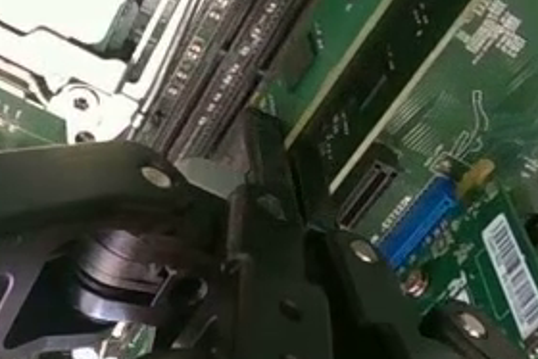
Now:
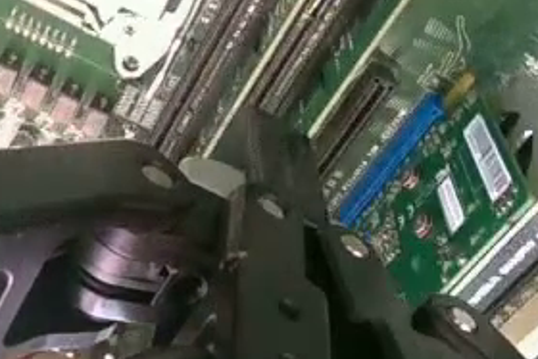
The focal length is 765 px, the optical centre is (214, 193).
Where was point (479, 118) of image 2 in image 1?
[502, 218]
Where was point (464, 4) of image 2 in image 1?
[481, 77]
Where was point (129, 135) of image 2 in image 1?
hidden
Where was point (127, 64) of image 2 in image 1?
[82, 140]
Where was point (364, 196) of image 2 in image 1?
hidden
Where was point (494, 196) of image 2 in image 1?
[525, 331]
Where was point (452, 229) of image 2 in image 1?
out of view
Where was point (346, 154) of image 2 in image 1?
hidden
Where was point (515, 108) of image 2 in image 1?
out of view
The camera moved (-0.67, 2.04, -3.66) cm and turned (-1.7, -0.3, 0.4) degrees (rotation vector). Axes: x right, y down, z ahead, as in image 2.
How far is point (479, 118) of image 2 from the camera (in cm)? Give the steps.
In image 1: (502, 218)
Lens distortion: small
Corrected for the turn = (502, 218) rotated by (1.7, 0.3, -0.4) degrees = (507, 193)
Parallax in y = 193 − 118 = 75 px
Pixels from centre = 193 − 193 = 0 px
Depth = (focal length × move down − pixels from centre × move ahead) ÷ parallax = (765 × 2.04 − 0 × (-3.66)) ÷ 75 = (1560.6 − 0) ÷ 75 = 1560.6 ÷ 75 = 20.8 cm
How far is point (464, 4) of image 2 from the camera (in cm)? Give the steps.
In image 1: (481, 77)
Lens distortion: small
Corrected for the turn = (481, 77) rotated by (1.7, 0.3, -0.4) degrees = (486, 52)
Parallax in y = 52 − 4 = 48 px
Pixels from centre = 52 − 193 = -141 px
Depth = (focal length × move down − pixels from centre × move ahead) ÷ parallax = (765 × 2.04 − (-141) × (-3.66)) ÷ 48 = (1560.6 − 516.06) ÷ 48 = 1044.54 ÷ 48 = 21.8 cm
